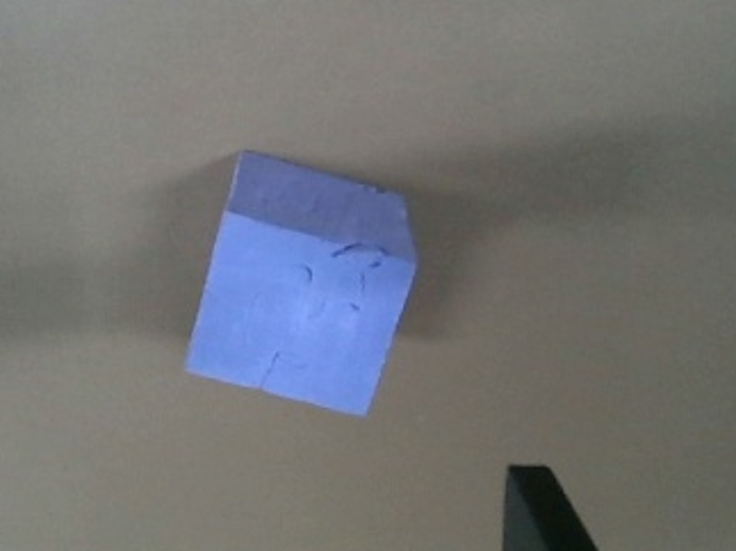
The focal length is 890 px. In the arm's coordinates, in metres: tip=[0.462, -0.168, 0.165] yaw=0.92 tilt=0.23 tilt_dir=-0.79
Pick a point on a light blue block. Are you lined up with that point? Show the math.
Light blue block: at (311, 269)
Going straight down, the gripper lands at: (278, 265)
Gap right in the image ≈ 0.010 m
Gap up in the image ≈ -0.001 m
Image right, in the arm's axes = (cos(yaw), sin(yaw)) = (cos(0.92), sin(0.92)) = (0.606, 0.796)
Image up, in the arm's axes = (-sin(yaw), cos(yaw)) = (-0.796, 0.606)
Move = gap right × image right + gap up × image up = 0.010 × (0.606, 0.796) + (-0.001) × (-0.796, 0.606) = (0.007, 0.007) m
Goal = tip + move = (0.462, -0.168) + (0.007, 0.007) = (0.469, -0.161) m
Length of the move = √(0.007² + 0.007²) = 0.010 m
Lined up (within 0.02 m)? 0.010 < 0.02, so yes
